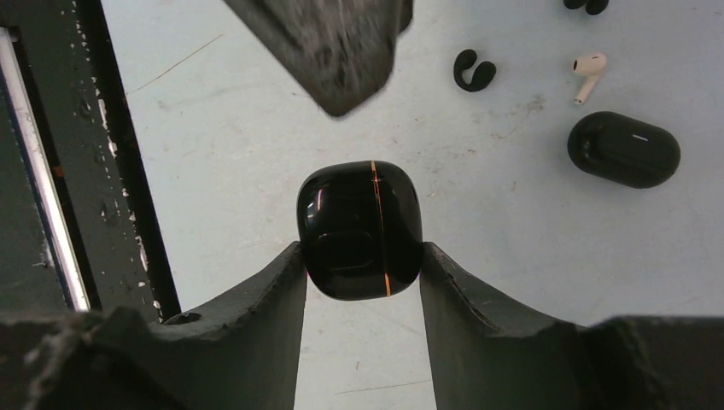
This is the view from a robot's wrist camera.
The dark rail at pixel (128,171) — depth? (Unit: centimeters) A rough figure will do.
Roughly 25cm.
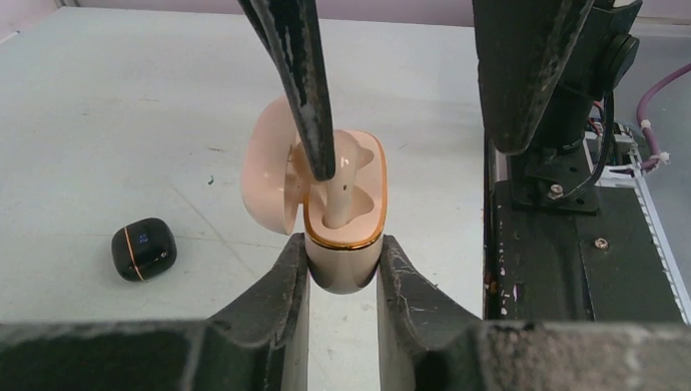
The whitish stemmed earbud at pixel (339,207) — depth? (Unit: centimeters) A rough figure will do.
Roughly 11cm.
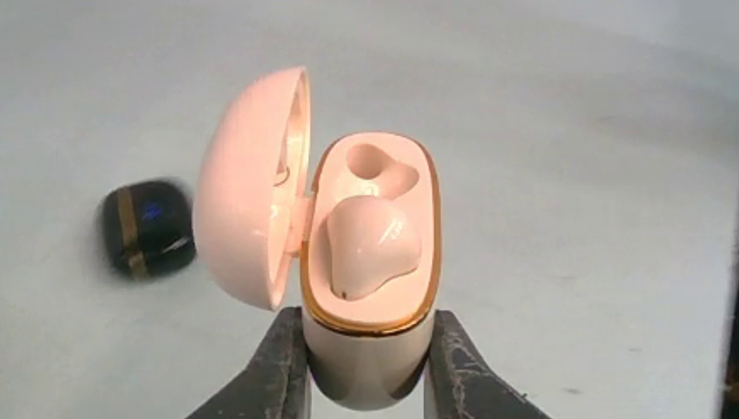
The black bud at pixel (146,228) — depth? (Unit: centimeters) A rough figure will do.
Roughly 33cm.
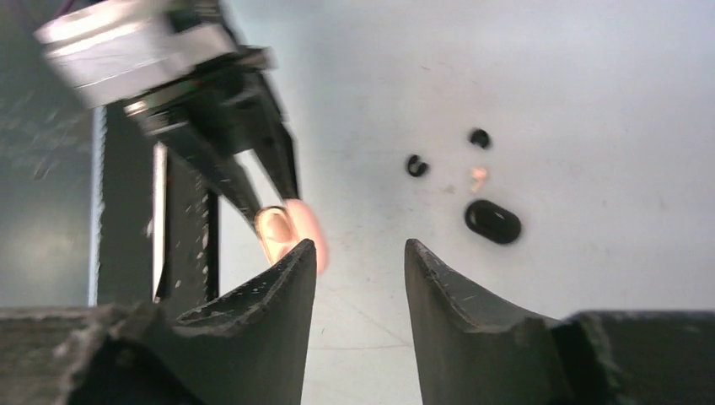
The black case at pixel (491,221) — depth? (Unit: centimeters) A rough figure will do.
Roughly 40cm.
